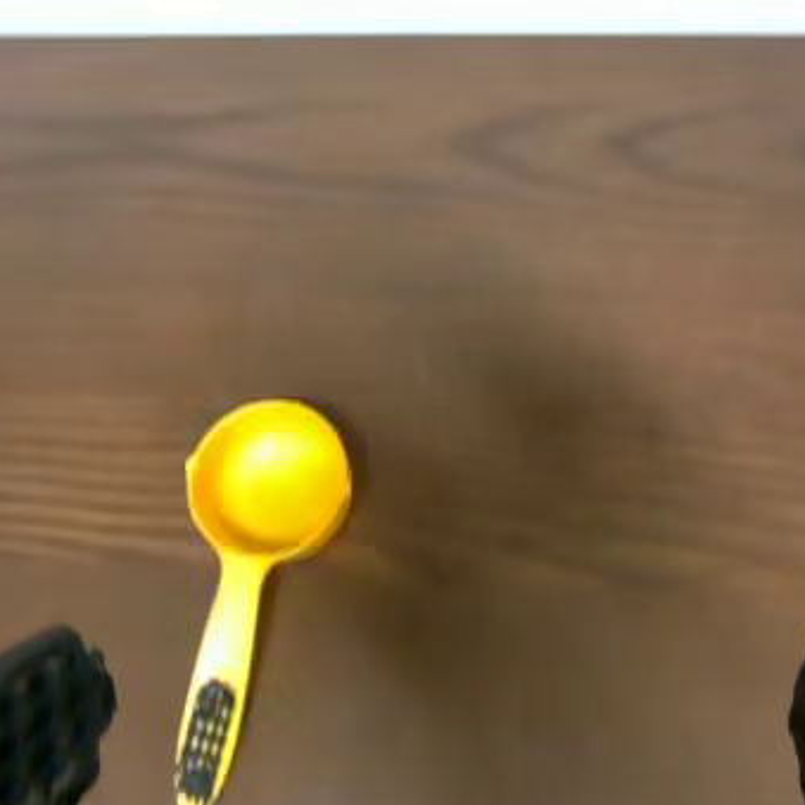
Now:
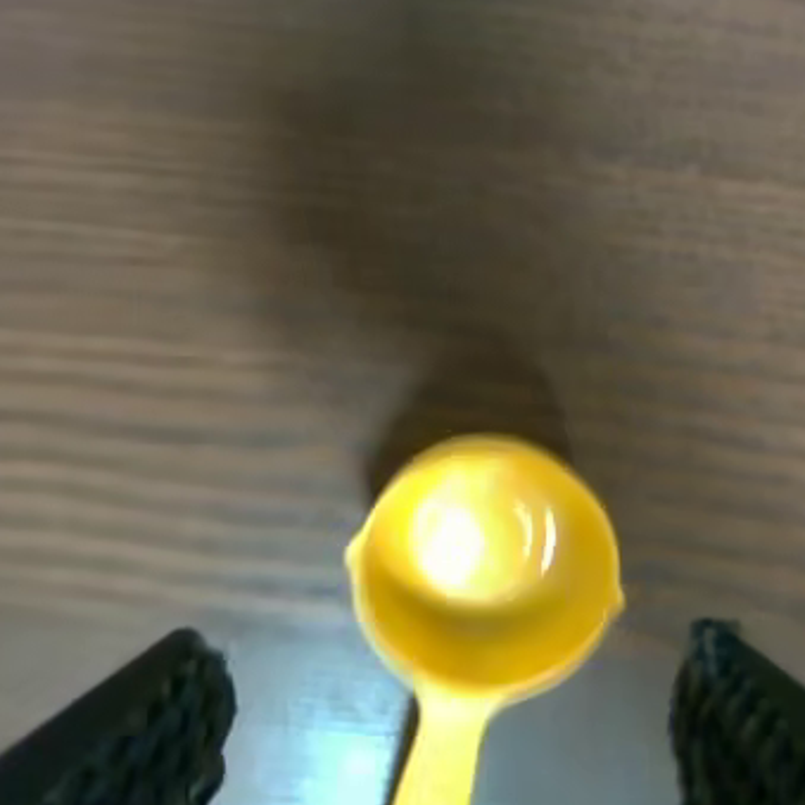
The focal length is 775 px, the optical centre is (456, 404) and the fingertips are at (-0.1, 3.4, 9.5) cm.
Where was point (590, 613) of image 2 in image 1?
[332, 501]
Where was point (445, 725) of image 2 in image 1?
[235, 580]
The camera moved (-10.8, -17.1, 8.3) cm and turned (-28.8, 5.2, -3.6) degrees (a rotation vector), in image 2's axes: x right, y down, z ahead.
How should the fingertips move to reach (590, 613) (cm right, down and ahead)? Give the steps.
Match in image 1: (332, 501)
Lens distortion: small
Corrected for the turn = (332, 501) rotated by (28.8, -5.2, 3.6) degrees = (252, 82)
Parallax in y = 82 - 613 = -531 px
Pixels from centre = 82 - 404 = -322 px
Depth = (focal length · move down - pixels from centre · move ahead) / parallax = (775 · (-17.1) - (-322) · 8.3) / (-531) = (-13252.5 - (-2672.6)) / (-531) = -10579.9 / (-531) = 19.9 cm
Right of the camera = (x - centre x) · depth / focal length = (590 - 456) · 19.9 / 775 = 3.4 cm
Down from the camera = (y - centre y) · depth / focal length = (613 - 404) · 19.9 / 775 = 5.4 cm
Offset = (right, down, depth) - fingertips = (3.4, 5.4, 19.9) - (-0.1, 3.4, 9.5) = (3.5, 2.0, 10.4) cm
Between the fingers? no
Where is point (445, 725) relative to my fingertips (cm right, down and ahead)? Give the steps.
Match in image 1: (235, 580)
Lens distortion: small
Corrected for the turn = (235, 580) rotated by (28.8, -5.2, 3.6) degrees = (152, 163)
Parallax in y = 163 - 725 = -562 px
Pixels from centre = 163 - 404 = -241 px
Depth = (focal length · move down - pixels from centre · move ahead) / parallax = (775 · (-17.1) - (-241) · 8.3) / (-562) = (-13252.5 - (-2000.3)) / (-562) = -11252.2 / (-562) = 20.0 cm
Right of the camera = (x - centre x) · depth / focal length = (445 - 456) · 20.0 / 775 = -0.3 cm
Down from the camera = (y - centre y) · depth / focal length = (725 - 404) · 20.0 / 775 = 8.3 cm
Offset = (right, down, depth) - fingertips = (-0.3, 8.3, 20.0) - (-0.1, 3.4, 9.5) = (-0.2, 4.9, 10.5) cm
Between the fingers? no
